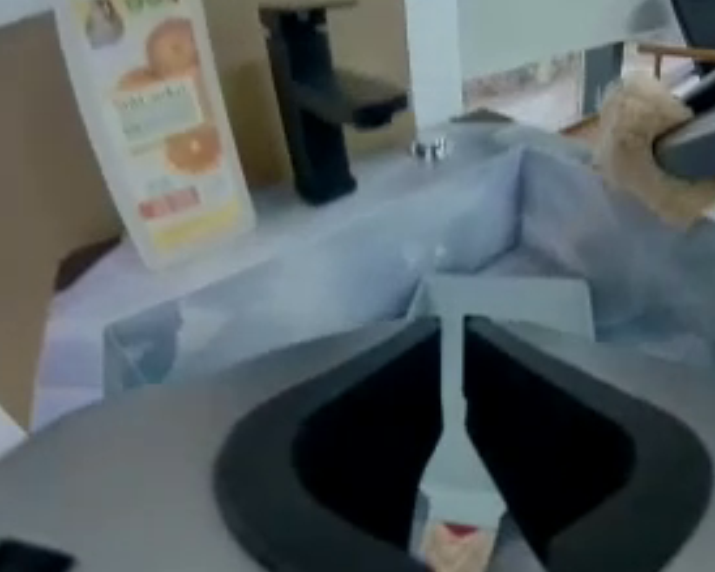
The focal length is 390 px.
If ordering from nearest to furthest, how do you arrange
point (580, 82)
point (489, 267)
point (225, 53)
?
point (225, 53) → point (489, 267) → point (580, 82)

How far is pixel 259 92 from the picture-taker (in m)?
0.362

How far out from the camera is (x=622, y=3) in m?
0.776

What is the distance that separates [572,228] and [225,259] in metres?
0.329

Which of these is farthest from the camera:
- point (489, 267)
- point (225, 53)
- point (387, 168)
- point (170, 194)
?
point (489, 267)

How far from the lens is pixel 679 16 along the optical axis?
2.297 feet

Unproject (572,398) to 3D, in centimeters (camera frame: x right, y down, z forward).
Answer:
(3.8, 2.3, 7.0)

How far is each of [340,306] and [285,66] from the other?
0.698 ft

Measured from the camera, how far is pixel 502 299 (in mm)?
379

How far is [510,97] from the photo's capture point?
0.903 meters

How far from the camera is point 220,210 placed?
0.310 meters

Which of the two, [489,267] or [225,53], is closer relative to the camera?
[225,53]

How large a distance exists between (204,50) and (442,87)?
0.330 m

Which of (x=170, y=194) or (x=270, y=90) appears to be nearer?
(x=170, y=194)

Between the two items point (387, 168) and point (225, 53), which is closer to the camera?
point (225, 53)

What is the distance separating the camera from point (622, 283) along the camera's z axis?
347 millimetres

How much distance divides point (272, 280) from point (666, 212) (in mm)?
281

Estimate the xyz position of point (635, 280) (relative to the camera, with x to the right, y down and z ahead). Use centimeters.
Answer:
(25.9, 1.3, 33.0)

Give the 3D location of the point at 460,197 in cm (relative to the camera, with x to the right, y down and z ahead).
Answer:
(9.9, -8.3, 37.0)

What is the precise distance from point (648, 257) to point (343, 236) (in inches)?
10.76

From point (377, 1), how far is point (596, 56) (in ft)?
3.644

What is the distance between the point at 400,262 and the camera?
37.9 centimetres

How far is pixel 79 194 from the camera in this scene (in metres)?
0.338
